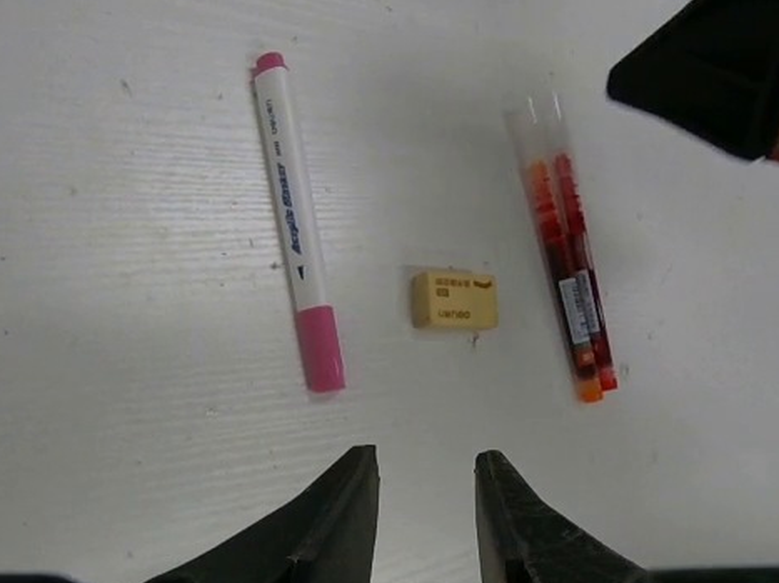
<question>Tell me the distance from the viewpoint to the pink-tipped marker at column 317, row 327.</question>
<answer>That's 0.232 metres.</answer>
<question>What's the horizontal offset of the yellowish eraser from the tool tip in this view?</question>
<answer>Should be 0.007 metres to the right.</answer>
<question>Left or right: where is the pink-tipped marker at column 317, row 327 relative to the jaws?</question>
<answer>I'd say left.</answer>
<question>Still short of the yellowish eraser after the jaws advance 0.2 metres straight ahead?</question>
<answer>no</answer>
